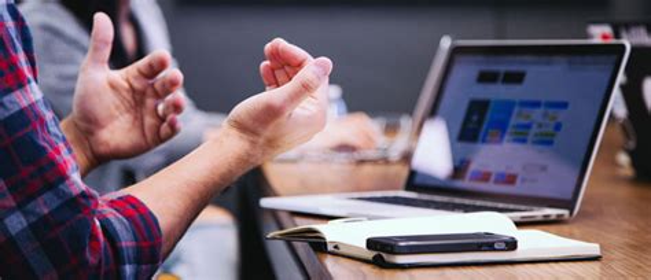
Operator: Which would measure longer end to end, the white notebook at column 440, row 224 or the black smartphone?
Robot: white notebook
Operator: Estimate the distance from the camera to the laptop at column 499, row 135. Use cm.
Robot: 157
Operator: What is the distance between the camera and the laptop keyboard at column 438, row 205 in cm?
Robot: 151
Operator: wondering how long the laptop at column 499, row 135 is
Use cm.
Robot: 38
